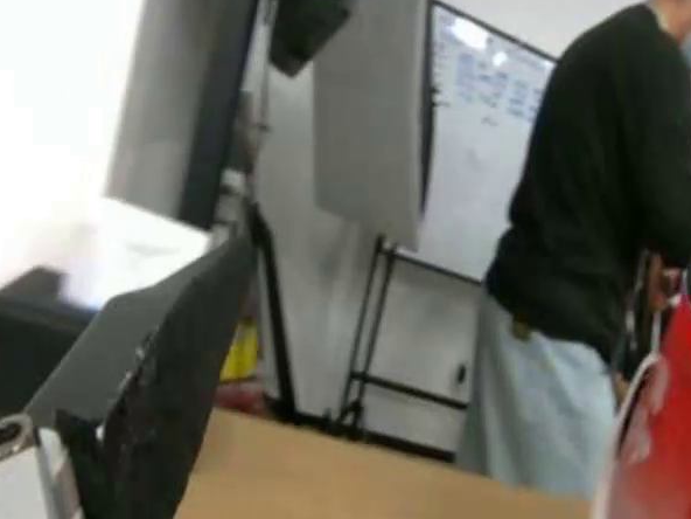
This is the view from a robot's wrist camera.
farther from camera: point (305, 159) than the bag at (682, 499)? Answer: Yes
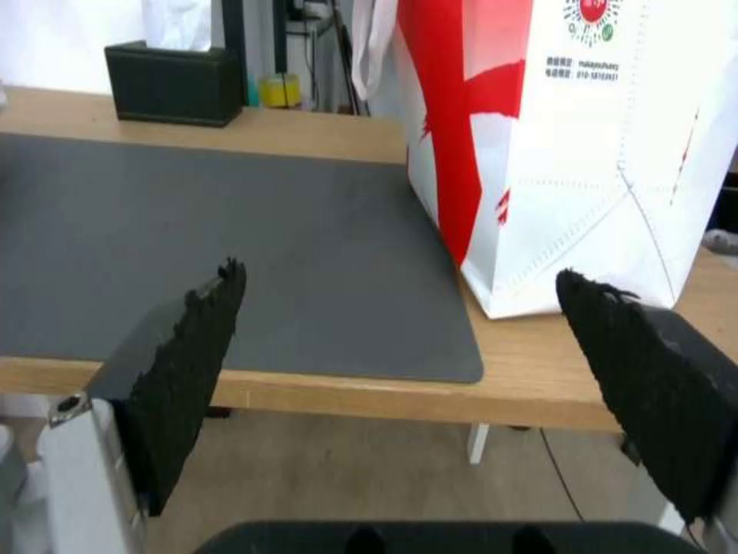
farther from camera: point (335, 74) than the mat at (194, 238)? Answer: Yes
